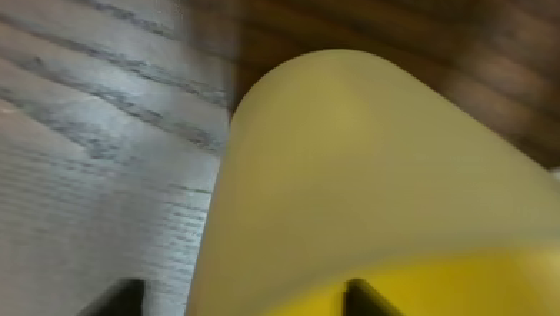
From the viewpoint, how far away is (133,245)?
6.20 inches

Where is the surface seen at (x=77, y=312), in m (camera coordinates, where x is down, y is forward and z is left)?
(0.060, 0.174, 0.078)

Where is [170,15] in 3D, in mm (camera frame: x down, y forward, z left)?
(-37, 115, 28)

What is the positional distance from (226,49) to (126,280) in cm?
9.6

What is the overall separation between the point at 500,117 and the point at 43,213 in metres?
0.146

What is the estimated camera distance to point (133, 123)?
0.432ft

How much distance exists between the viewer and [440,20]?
0.124 m

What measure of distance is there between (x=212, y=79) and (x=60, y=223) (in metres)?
0.074

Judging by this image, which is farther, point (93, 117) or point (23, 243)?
point (23, 243)

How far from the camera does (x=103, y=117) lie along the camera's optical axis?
13.0 cm

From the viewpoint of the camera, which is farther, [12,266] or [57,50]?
[12,266]

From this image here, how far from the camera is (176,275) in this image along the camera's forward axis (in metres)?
0.167

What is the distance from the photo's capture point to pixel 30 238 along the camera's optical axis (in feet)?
0.498

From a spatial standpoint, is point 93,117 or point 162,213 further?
point 162,213

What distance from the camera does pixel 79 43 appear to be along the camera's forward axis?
0.383 feet

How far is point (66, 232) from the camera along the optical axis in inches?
5.97

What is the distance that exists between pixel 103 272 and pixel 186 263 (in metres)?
0.031

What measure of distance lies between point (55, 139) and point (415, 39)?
0.106m

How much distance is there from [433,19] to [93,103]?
95 mm

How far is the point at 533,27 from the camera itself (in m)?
0.127

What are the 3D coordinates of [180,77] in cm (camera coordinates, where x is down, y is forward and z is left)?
(-2.2, 12.5, 2.8)
